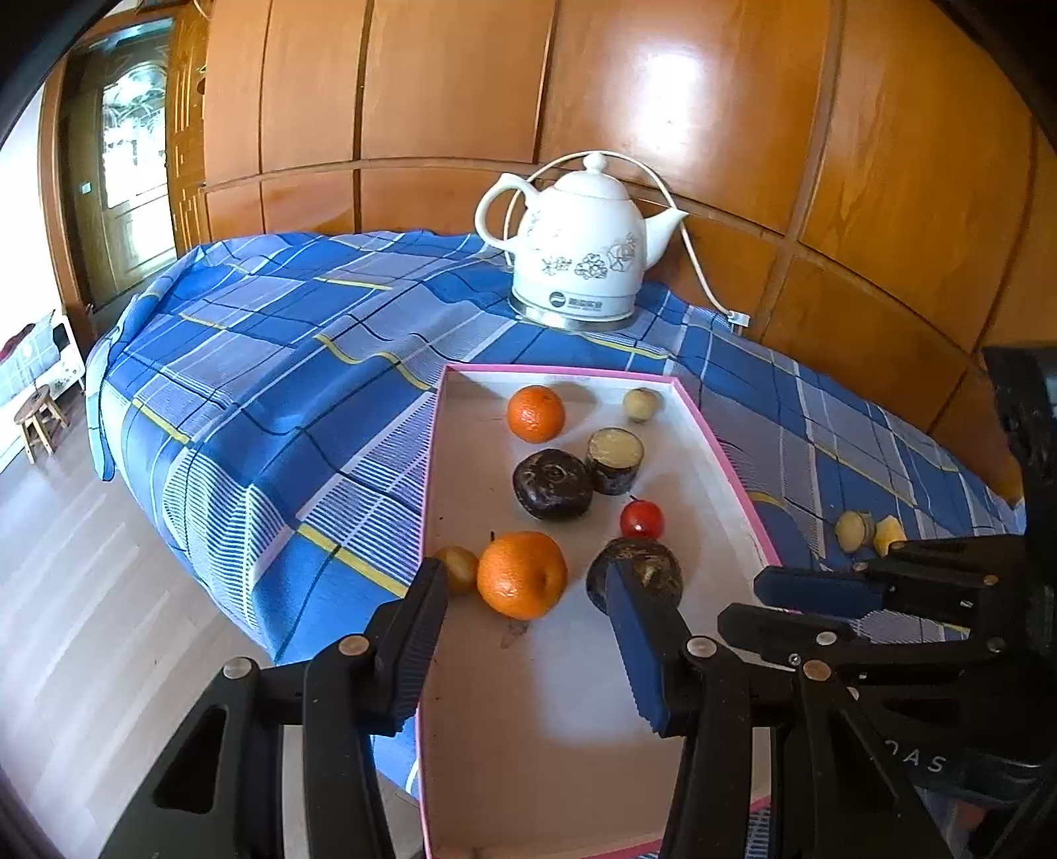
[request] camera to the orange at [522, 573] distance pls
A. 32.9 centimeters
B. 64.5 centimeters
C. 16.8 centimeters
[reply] C
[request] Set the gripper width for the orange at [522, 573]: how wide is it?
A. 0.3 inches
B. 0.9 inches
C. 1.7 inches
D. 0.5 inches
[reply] C
